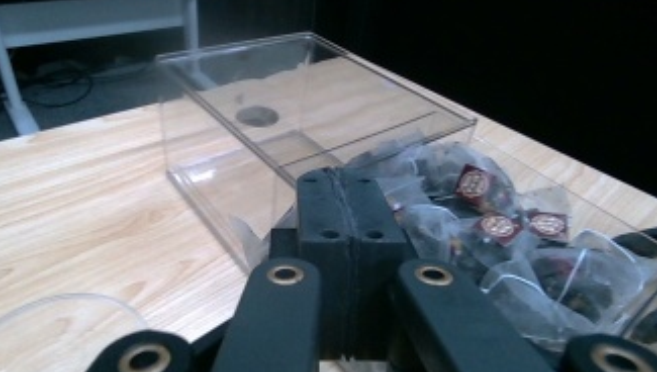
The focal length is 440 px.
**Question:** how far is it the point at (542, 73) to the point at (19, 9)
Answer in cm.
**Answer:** about 157 centimeters

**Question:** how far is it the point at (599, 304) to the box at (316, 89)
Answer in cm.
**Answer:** about 29 centimeters

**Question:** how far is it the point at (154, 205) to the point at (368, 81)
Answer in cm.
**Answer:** about 21 centimeters

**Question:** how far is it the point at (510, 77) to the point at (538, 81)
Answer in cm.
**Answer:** about 7 centimeters

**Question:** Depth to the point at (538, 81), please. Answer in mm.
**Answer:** about 990 millimeters

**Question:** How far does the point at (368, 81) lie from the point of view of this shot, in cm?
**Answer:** about 37 centimeters

